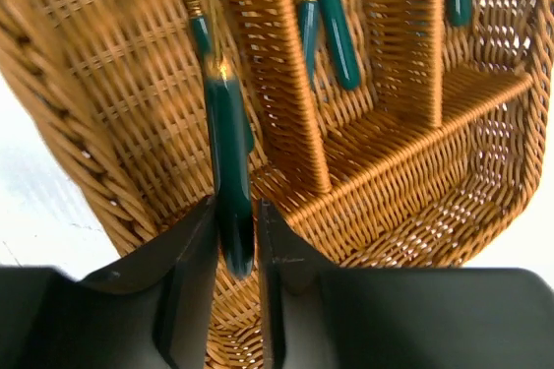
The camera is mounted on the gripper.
1. To centre the wicker tray @ (440, 124) in the frame, would a right or left pan of the camera help?
right
2. With columns numbered from the left edge, is the column shift that would bring the wicker tray @ (440, 124) to the centre positive or negative?
negative
